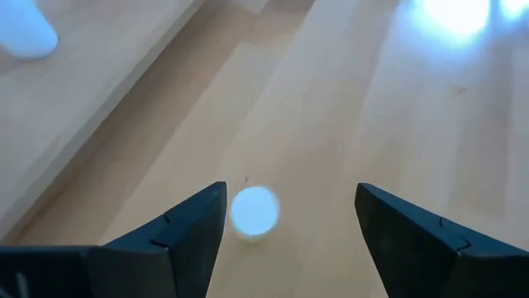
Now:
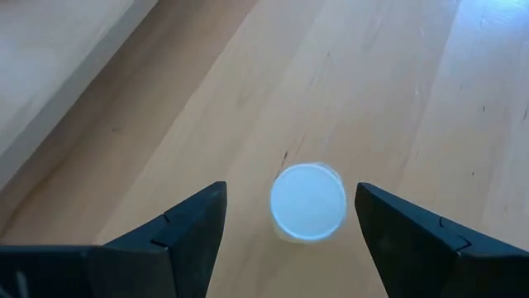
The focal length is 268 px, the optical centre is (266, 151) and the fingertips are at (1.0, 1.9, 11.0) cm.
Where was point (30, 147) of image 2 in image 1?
[53, 175]
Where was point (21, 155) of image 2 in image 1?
[46, 181]
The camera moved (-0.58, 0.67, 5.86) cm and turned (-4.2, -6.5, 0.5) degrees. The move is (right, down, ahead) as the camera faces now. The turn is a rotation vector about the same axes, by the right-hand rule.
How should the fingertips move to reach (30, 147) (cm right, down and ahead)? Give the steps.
Match in image 1: (53, 175)
Lens distortion: small
Without the rotation = (53, 175) rotated by (4.2, 6.5, -0.5) degrees = (99, 156)
Disparity in x = 99 - 30 = 69 px
Pixels from centre = 99 - 266 = -167 px
Depth = (focal length · move right - pixels from centre · move ahead) / disparity = (268 · (-0.58) - (-167) · 5.86) / 69 = (-155.44 - (-978.62)) / 69 = 823.18 / 69 = 11.9 cm
Right of the camera ≈ -10.7 cm
Down from the camera ≈ -0.2 cm
Offset = (right, down, depth) - fingertips = (-10.7, -0.2, 11.9) - (1.0, 1.9, 11.0) = (-11.7, -2.1, 0.9) cm
Is that point where the fingertips would close? no
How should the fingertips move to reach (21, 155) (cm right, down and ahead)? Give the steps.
Match in image 1: (46, 181)
Lens distortion: small
Without the rotation = (46, 181) rotated by (4.2, 6.5, -0.5) degrees = (94, 161)
Disparity in x = 94 - 21 = 73 px
Pixels from centre = 94 - 266 = -172 px
Depth = (focal length · move right - pixels from centre · move ahead) / disparity = (268 · (-0.58) - (-172) · 5.86) / 73 = (-155.44 - (-1007.92)) / 73 = 852.48 / 73 = 11.7 cm
Right of the camera ≈ -10.9 cm
Down from the camera ≈ 0.2 cm
Offset = (right, down, depth) - fingertips = (-10.9, 0.2, 11.7) - (1.0, 1.9, 11.0) = (-11.9, -1.7, 0.7) cm
Is that point where the fingertips would close? no
